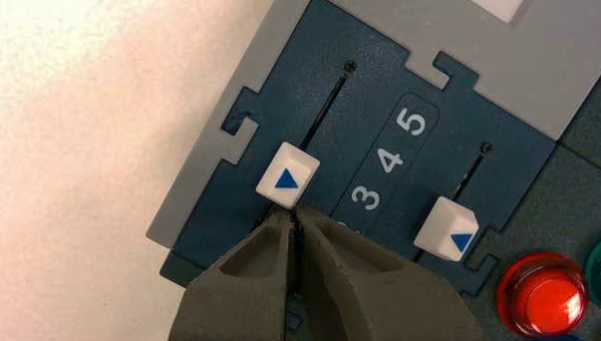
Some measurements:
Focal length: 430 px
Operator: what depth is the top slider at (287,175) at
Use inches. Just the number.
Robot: 5.3
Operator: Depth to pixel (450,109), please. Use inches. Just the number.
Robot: 6.0
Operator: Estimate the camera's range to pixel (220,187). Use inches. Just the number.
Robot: 5.8
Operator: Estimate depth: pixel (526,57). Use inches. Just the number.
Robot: 6.0
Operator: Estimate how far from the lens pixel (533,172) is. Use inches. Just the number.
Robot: 6.3
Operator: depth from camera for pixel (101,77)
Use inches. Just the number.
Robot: 8.5
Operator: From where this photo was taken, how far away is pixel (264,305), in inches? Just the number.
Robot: 3.0
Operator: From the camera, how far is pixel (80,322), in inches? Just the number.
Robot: 9.5
